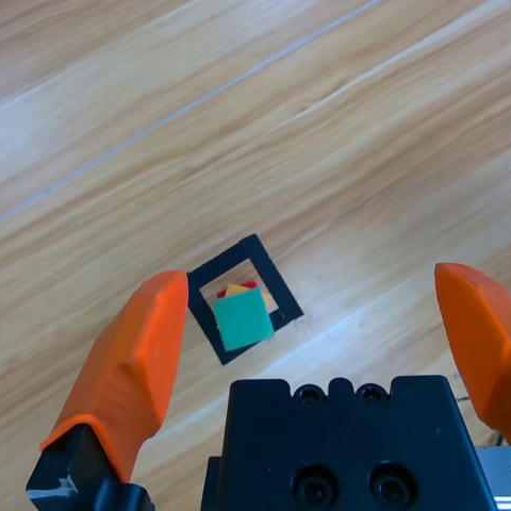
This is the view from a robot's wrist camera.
the green cube grasp width (cm) = 4.0
the green cube depth (cm) = 32.8
